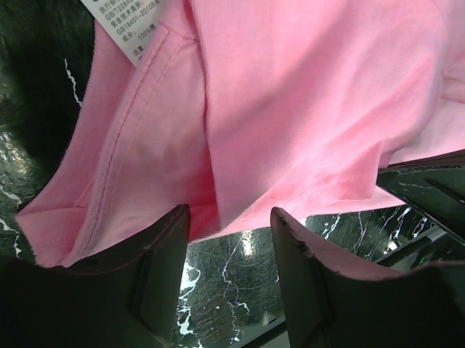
[request] Which sideways direction, as seen in the image, moves the gripper toward the pink cloth located at x=256, y=106?
A) right
B) left
[reply] A)
[request] Considering only the image's vertical axis, to reach the white label located at x=129, y=21, which way does the pink cloth located at x=256, y=106 need to move?
A) up
B) down
[reply] A)
[request] Seen from the wrist camera, is moving the white label located at x=129, y=21 toward the pink cloth located at x=256, y=106 a move to the right or to the left?
A) left
B) right
[reply] B)
[request] Along the gripper's pointing axis, does a displacement of 3 inches bring the fingertips beyond the plane level with the pink cloth located at x=256, y=106?
A) Yes
B) No
[reply] A)
